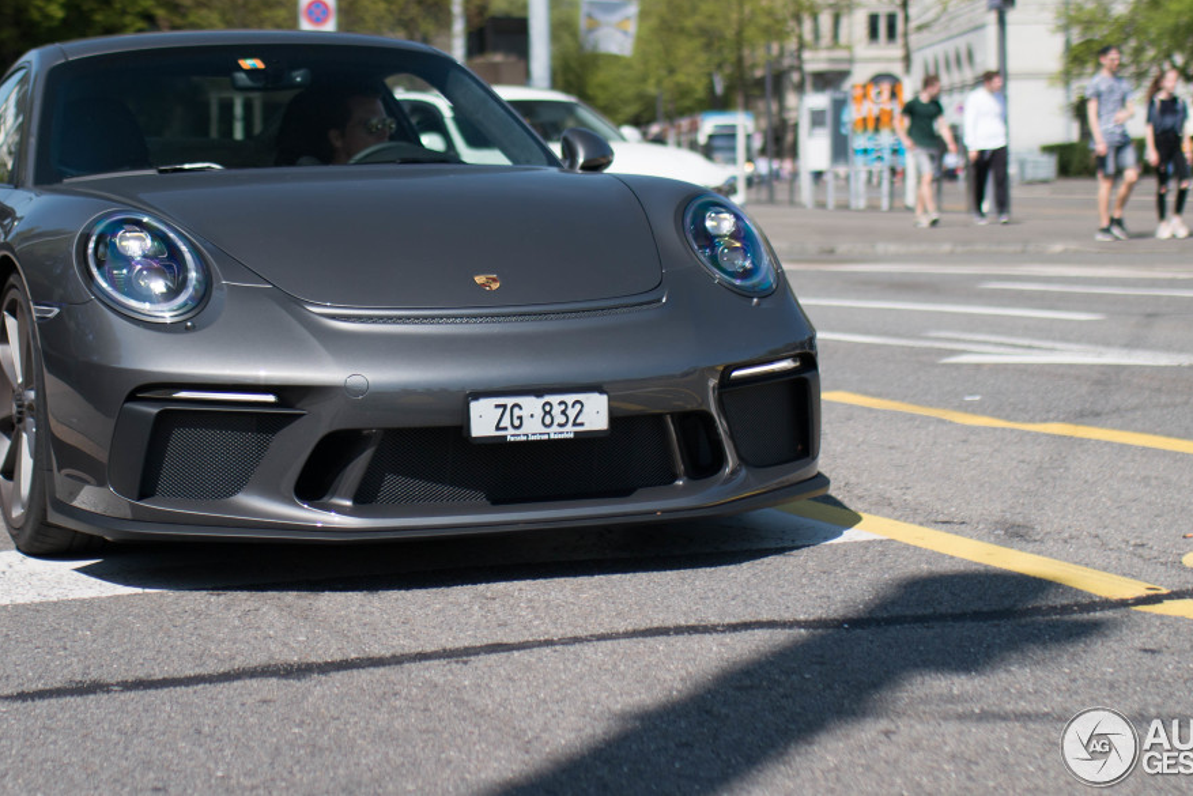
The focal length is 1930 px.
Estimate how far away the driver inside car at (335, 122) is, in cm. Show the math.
Edge pixels: (280, 123), (395, 123)
True span ≈ 33.1 cm
Apparent span = 395 - 280 = 115 px
Depth = focal length · true span / apparent span = 1930 · 33.1 / 115 = 555.5 cm
